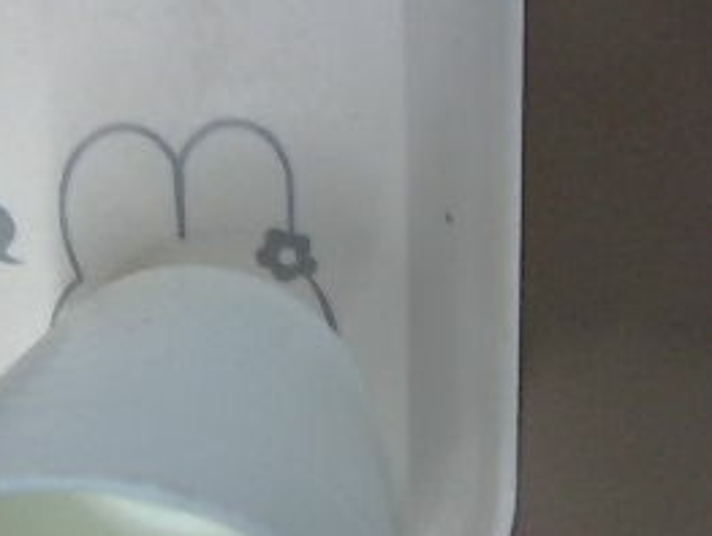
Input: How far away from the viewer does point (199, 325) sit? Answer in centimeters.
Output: 18.7 centimeters.
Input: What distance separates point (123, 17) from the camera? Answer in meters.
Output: 0.222 meters.
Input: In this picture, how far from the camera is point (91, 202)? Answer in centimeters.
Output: 23.0 centimeters.
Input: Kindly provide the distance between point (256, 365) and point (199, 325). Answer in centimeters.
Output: 1.3 centimeters.
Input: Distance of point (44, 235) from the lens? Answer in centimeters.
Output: 23.2 centimeters.
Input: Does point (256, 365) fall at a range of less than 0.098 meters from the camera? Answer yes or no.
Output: No.
